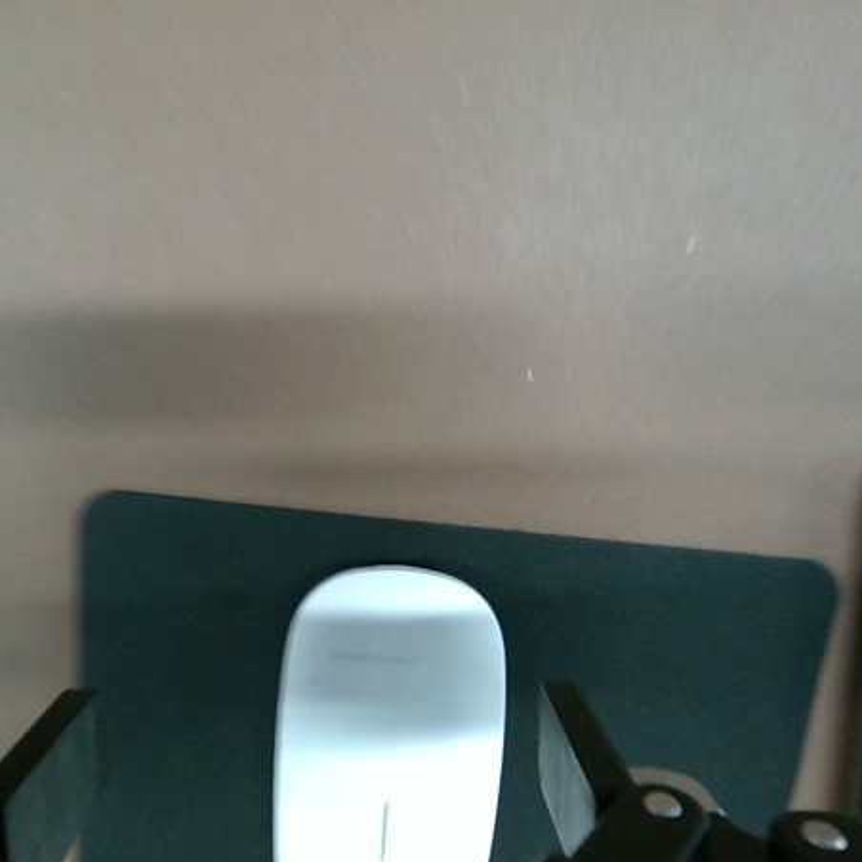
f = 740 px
Going 5.2 cm along the direction the fingers point: short of the mouse near column 388, row 727 still? no
need to line up on the mouse near column 388, row 727, how much each way
Use cm. No need to be exact. Reply in plain English. 1 cm right and 2 cm down should do it.
